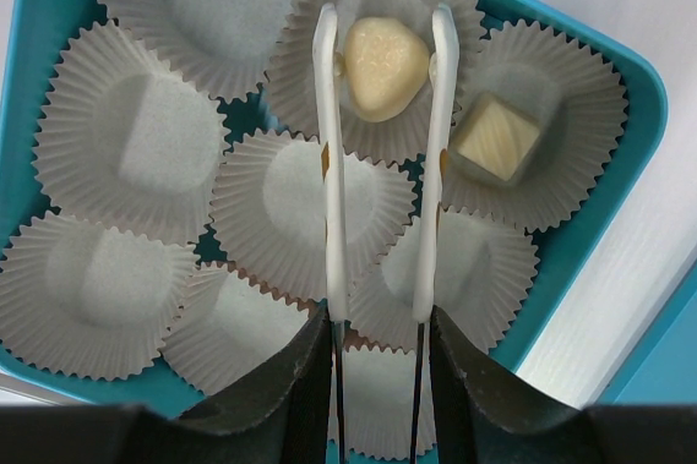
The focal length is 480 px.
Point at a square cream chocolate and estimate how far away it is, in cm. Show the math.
Position in the image: (495, 137)
Endpoints: (466, 120), (526, 155)
Size in pixels = sqrt((526 - 466)^2 + (155 - 120)^2) = 69 px
True size: about 2.6 cm
Depth = focal length * true size / size in pixels = 480 * 2.6 / 69 = 18.1 cm
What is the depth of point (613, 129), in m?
0.166
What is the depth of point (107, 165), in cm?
18.9
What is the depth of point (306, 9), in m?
0.153
